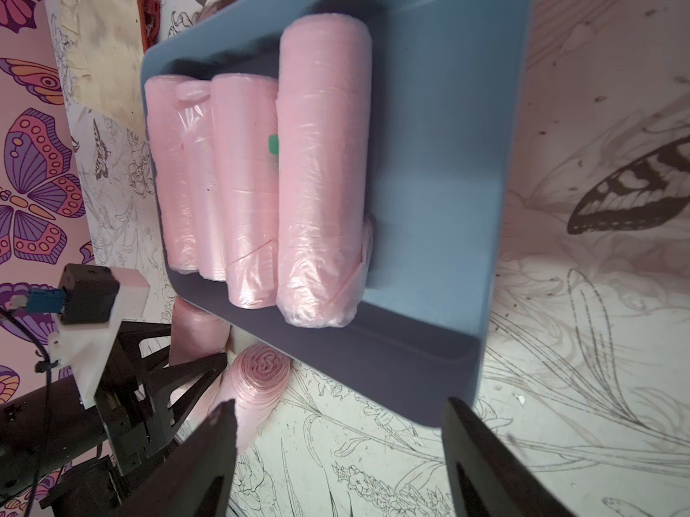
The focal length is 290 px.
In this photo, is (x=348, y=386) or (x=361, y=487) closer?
(x=348, y=386)

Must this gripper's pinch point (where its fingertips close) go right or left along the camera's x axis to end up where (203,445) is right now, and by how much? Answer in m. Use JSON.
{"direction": "left", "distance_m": 0.036}

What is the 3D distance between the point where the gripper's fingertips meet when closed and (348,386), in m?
0.060

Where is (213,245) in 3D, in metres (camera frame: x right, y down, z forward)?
(-0.093, -0.009, 0.203)

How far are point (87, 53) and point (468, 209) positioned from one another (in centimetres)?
46.0

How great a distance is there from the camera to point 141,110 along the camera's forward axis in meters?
0.307

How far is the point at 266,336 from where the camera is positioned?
0.647 ft

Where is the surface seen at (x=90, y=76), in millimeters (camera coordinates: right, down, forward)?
(-318, -212, 354)

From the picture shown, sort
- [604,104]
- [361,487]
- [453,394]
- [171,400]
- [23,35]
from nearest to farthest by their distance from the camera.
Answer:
[604,104] → [453,394] → [361,487] → [171,400] → [23,35]

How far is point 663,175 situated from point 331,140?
0.124m

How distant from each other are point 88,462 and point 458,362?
0.535 metres

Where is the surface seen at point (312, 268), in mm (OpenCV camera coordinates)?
(-17, 4, 149)

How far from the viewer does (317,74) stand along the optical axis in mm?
129

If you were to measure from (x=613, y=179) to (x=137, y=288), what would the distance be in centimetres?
26.1

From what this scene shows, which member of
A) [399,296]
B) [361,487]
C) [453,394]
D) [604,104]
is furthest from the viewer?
[361,487]

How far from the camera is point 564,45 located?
110 mm

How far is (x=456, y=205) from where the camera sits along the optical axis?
5.64 inches

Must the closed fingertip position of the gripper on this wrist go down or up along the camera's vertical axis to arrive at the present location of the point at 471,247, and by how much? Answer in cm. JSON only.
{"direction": "up", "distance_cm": 5.4}

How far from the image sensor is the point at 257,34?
17.1 centimetres

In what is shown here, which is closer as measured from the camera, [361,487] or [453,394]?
[453,394]

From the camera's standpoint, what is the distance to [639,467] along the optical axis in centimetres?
12.4

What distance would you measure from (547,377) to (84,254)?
0.794 m

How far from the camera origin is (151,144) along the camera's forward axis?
0.223 metres

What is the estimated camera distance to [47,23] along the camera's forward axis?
0.499m

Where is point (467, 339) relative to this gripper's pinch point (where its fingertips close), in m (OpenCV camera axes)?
(0.065, -0.009, 0.058)

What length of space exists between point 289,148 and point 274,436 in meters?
0.265

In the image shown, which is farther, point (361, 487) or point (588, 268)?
point (361, 487)
